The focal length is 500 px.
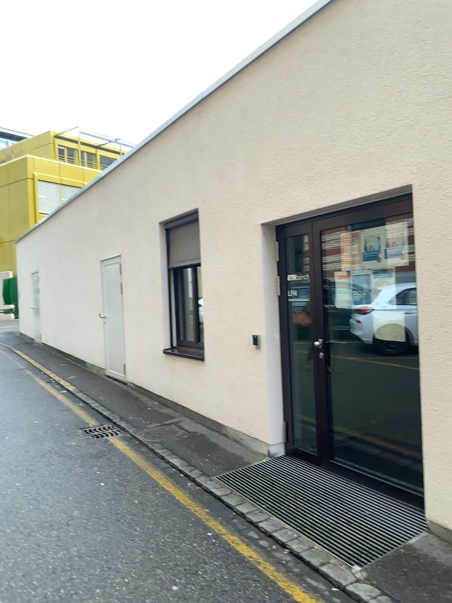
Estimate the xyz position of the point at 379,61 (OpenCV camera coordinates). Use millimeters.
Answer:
(1022, -1550, 3328)

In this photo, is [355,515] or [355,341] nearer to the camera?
[355,515]

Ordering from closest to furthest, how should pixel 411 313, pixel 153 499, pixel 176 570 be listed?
pixel 176 570 < pixel 411 313 < pixel 153 499

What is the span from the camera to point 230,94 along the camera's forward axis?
4891mm

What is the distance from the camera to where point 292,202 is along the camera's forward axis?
13.6 feet

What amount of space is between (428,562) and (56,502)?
2605 millimetres

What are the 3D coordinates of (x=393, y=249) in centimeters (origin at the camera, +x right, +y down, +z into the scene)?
(118, -32, 352)

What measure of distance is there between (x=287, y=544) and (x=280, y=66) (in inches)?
143

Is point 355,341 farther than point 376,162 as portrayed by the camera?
Yes

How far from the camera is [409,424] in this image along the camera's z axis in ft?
11.0

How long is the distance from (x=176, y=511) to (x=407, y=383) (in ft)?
6.14

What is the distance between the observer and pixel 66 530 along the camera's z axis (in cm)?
334

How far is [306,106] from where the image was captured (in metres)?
3.96

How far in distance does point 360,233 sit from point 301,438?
1.92 metres

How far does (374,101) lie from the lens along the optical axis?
3369mm

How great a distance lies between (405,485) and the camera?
352cm

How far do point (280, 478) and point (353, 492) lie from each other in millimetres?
638

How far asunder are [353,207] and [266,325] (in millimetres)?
1431

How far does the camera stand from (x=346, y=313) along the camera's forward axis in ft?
13.0

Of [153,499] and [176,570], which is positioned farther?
[153,499]

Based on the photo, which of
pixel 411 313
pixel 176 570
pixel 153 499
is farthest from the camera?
pixel 153 499

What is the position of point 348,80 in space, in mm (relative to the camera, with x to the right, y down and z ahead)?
(879, -1530, 3574)

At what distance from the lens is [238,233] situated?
4.89 m
